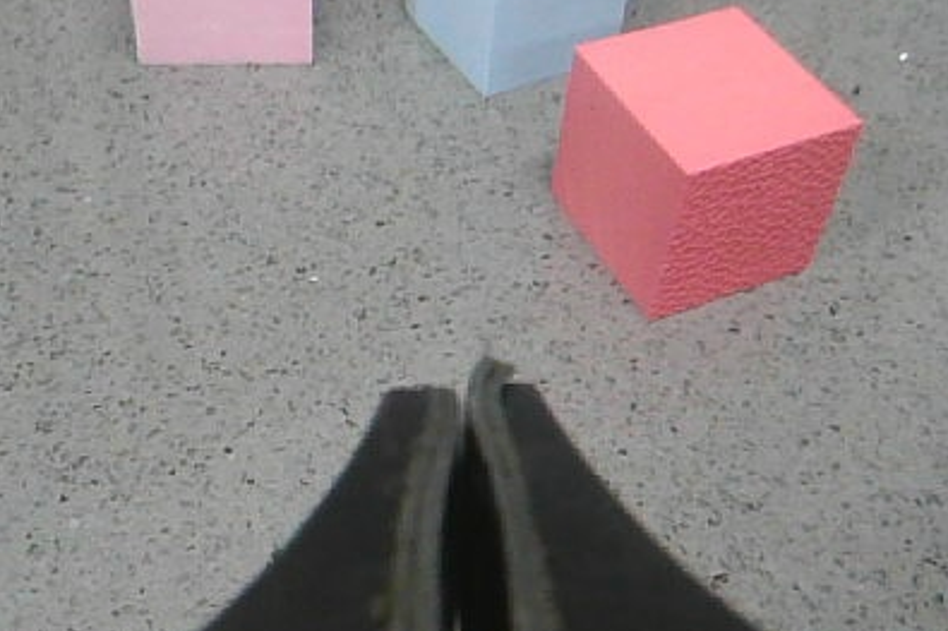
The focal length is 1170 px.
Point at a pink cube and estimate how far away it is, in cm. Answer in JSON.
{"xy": [704, 154], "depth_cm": 31.7}
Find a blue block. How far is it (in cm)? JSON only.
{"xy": [507, 3], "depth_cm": 39.9}
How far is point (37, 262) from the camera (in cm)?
35.2
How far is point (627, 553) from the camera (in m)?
0.085
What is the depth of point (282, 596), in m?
0.078
